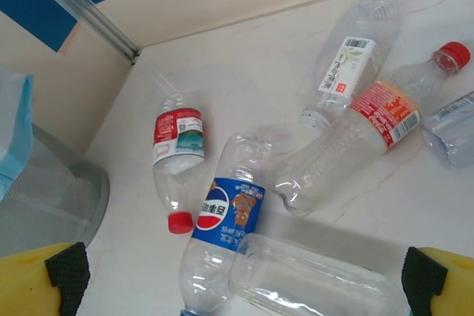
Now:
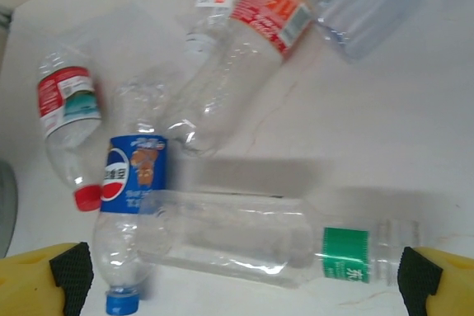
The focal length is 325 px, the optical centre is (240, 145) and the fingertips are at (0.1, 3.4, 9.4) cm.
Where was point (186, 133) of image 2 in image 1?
[293, 192]
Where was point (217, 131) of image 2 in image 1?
[315, 197]
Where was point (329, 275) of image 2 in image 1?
out of view
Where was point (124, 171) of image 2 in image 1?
[224, 209]
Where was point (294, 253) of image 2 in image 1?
out of view
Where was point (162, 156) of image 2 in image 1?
[258, 205]
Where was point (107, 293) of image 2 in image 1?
[182, 311]
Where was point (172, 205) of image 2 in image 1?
[264, 250]
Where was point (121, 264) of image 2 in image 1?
[204, 289]
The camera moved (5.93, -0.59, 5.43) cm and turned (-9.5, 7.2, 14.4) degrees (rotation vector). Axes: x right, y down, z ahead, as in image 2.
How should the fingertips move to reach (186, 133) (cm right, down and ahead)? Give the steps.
Same point in image 1: (293, 192)
Lens distortion: small
Corrected for the turn = (293, 192) rotated by (9.5, -7.2, -14.4) degrees = (255, 129)
Shift in x = 255 − 186 = 69 px
Pixels from centre = 255 − 240 = 15 px
Depth = (focal length × move right − pixels from centre × move ahead) / shift = (325 × 5.93 − 15 × 5.43) / 69 = (1927.25 − 81.45) / 69 = 1845.8 / 69 = 26.8 cm
Right of the camera = (x − centre x) × depth / focal length = (186 − 240) × 26.8 / 325 = -4.5 cm
Down from the camera = (y − centre y) × depth / focal length = (133 − 145) × 26.8 / 325 = -1.0 cm
Offset = (right, down, depth) − fingertips = (-4.5, -1.0, 26.8) − (0.1, 3.4, 9.4) = (-4.6, -4.4, 17.4) cm
Between the fingers? no
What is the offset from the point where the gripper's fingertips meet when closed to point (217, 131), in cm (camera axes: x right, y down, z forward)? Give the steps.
Same point in image 1: (315, 197)
Lens distortion: small
Corrected for the turn = (315, 197) rotated by (9.5, -7.2, -14.4) degrees = (276, 128)
Shift in x = 276 − 217 = 59 px
Pixels from centre = 276 − 240 = 36 px
Depth = (focal length × move right − pixels from centre × move ahead) / shift = (325 × 5.93 − 36 × 5.43) / 59 = (1927.25 − 195.48) / 59 = 1731.77 / 59 = 29.4 cm
Right of the camera = (x − centre x) × depth / focal length = (217 − 240) × 29.4 / 325 = -2.1 cm
Down from the camera = (y − centre y) × depth / focal length = (131 − 145) × 29.4 / 325 = -1.3 cm
Offset = (right, down, depth) − fingertips = (-2.1, -1.3, 29.4) − (0.1, 3.4, 9.4) = (-2.2, -4.7, 20.0) cm
Between the fingers? no
